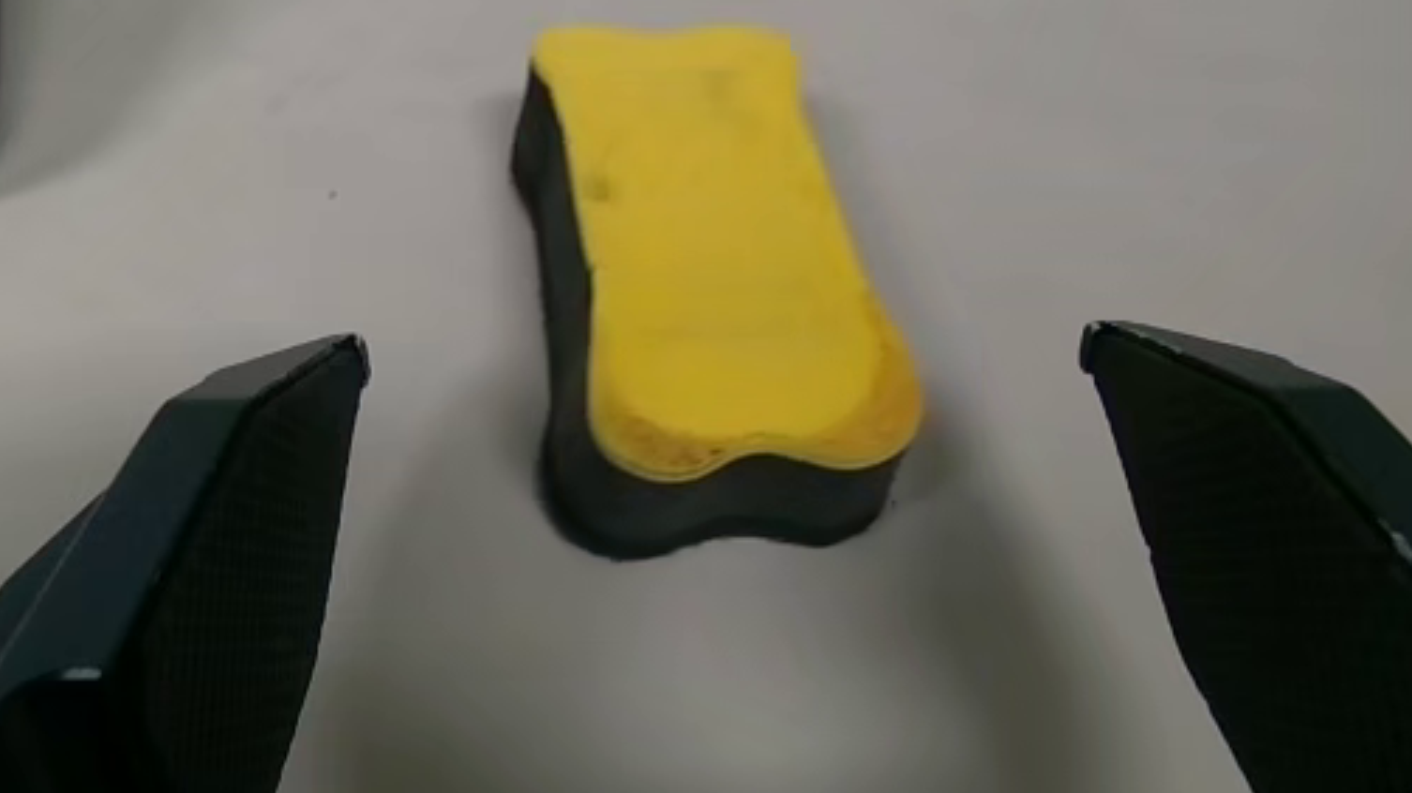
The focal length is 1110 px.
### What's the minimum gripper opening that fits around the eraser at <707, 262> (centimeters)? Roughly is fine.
I'd say 4 cm.

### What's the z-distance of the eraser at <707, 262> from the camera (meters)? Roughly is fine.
0.12 m from the camera.

